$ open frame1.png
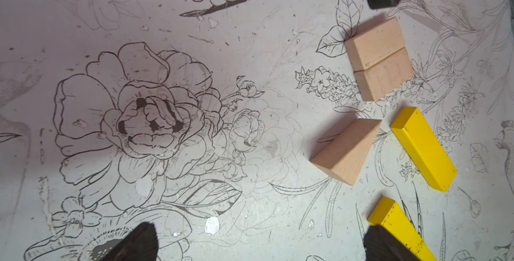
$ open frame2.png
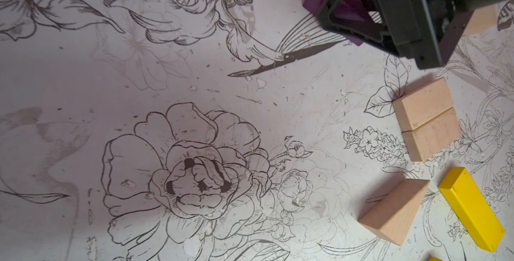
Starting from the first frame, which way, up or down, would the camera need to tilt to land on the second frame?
Up

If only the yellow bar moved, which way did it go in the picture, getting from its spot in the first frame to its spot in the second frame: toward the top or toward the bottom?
Toward the bottom

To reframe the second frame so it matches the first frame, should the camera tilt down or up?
Down

